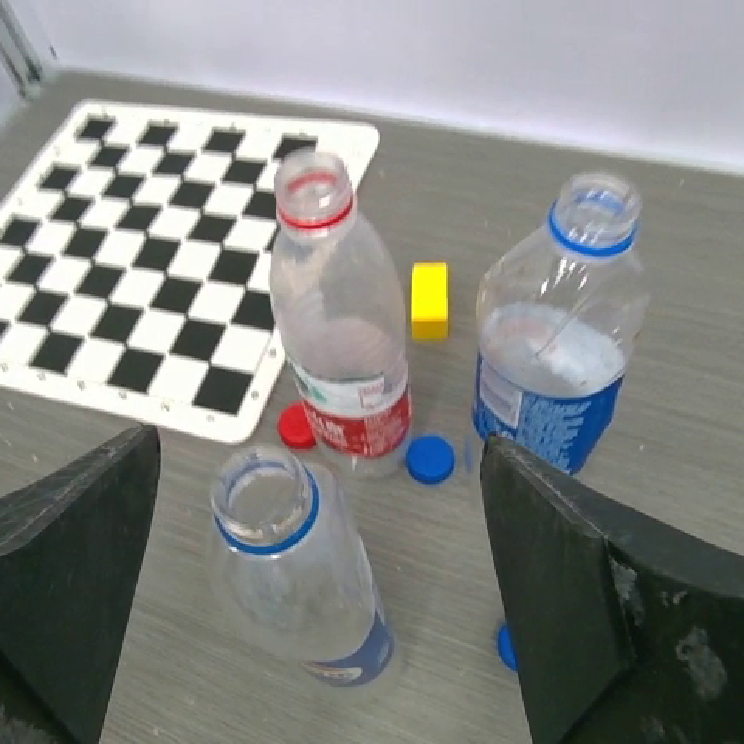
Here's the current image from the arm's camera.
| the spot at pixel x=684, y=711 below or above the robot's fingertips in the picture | below |
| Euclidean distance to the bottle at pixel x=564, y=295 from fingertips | 5.8 inches |
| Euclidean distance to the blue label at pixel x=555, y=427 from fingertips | 7.4 inches |
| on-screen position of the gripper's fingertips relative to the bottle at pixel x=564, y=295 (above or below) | below |
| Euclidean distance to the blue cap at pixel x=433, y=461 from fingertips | 11.0 inches |
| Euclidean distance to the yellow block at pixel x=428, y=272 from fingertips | 14.0 inches |
